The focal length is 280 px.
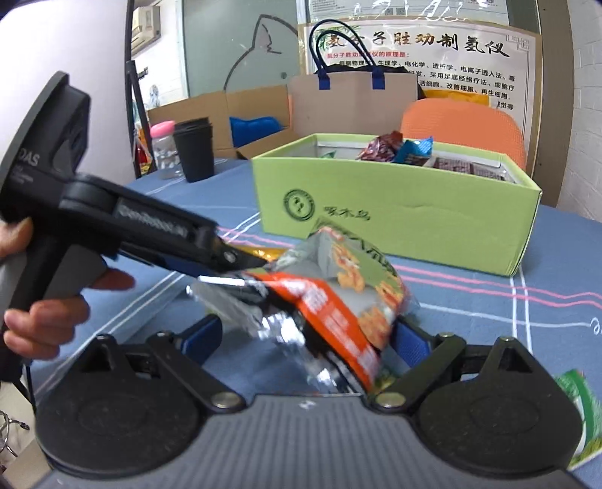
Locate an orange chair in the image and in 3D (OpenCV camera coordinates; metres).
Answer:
[463, 124], at (0.391, -0.323, 0.592)

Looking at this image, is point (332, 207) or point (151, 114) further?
point (151, 114)

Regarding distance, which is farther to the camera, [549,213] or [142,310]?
[549,213]

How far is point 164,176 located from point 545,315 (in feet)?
2.353

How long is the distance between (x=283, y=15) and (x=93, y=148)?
3.217ft

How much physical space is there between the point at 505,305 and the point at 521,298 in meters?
0.024

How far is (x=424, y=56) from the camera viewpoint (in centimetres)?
78.3

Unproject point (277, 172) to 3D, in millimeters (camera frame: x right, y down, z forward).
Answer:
(-34, -79, 274)

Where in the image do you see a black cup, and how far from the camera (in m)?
(194, 151), 0.492 m

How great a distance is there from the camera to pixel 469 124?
585 mm

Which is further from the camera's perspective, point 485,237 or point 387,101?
point 387,101

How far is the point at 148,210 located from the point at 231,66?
1.480 metres

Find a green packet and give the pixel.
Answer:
[579, 406]

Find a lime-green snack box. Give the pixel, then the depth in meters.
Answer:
(395,218), 0.245 meters

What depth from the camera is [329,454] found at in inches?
1.62

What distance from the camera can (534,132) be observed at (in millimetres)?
713

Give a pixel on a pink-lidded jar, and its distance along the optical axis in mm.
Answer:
(164, 147), 537 mm

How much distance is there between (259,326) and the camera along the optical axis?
11.2 cm

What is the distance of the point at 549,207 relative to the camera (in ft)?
1.147

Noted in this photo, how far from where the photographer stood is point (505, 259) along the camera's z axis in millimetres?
213

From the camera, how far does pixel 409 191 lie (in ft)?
0.742

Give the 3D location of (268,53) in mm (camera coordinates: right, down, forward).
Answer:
(-202, -932, 1083)
